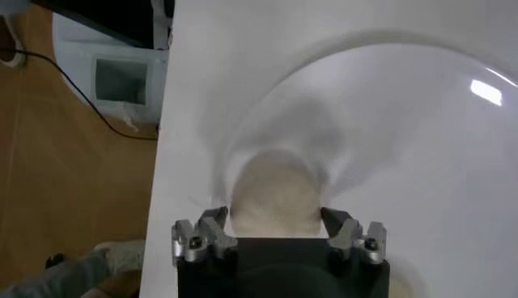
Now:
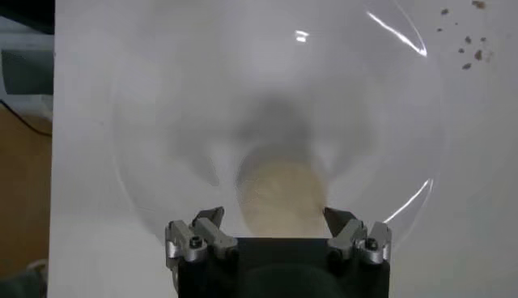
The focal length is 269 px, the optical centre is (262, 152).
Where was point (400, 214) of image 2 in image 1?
out of view
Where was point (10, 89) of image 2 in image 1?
[99, 94]
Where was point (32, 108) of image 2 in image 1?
[115, 113]
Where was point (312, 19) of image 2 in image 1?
[436, 117]
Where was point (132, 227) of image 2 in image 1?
out of view
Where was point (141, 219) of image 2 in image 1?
out of view
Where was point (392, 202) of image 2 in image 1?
out of view
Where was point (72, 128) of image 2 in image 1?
[169, 200]
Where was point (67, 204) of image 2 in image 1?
[157, 272]
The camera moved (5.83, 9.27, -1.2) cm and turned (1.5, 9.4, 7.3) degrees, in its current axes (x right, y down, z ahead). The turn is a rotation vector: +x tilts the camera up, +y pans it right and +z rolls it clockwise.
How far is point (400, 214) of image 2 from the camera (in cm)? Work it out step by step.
Match in image 1: out of view, so can't triangulate
Depth ≈ 27.8 cm
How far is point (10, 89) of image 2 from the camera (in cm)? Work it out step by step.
Match in image 1: (99, 94)
Lens distortion: small
Corrected for the turn = (99, 94) rotated by (-1.5, -9.4, -7.3) degrees = (26, 121)
Shift in y = 121 - 89 = 32 px
Pixels from centre = 121 - 152 = -31 px
Depth = (focal length * move down - pixels from centre * move ahead) / shift = (269 * 9.27 - (-31) * (-1.2)) / 32 = (2493.63 - 37.2) / 32 = 2456.43 / 32 = 76.8 cm
